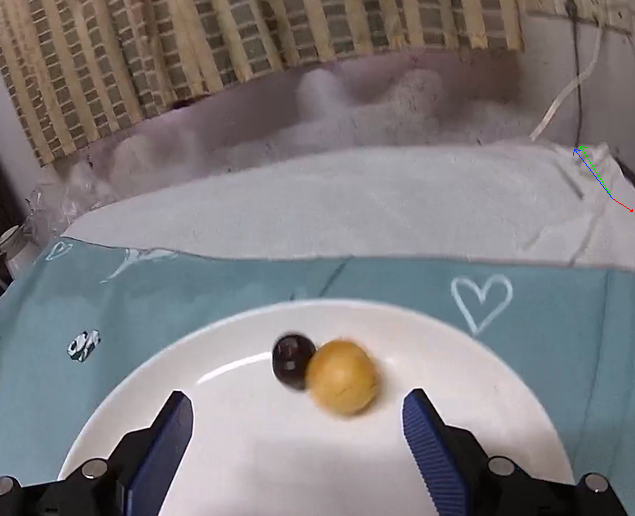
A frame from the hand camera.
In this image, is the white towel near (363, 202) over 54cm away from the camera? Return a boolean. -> false
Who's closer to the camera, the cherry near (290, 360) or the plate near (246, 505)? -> the plate
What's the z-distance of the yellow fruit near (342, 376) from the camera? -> 17.0cm
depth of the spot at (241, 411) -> 19.4cm
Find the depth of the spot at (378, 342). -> 19.9cm
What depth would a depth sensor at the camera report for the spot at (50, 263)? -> 45.4cm
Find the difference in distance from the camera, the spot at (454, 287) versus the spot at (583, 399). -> 9.3cm
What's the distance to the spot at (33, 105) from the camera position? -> 84.6cm
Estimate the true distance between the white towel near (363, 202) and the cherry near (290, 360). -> 21.6cm
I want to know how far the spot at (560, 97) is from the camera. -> 66.5cm
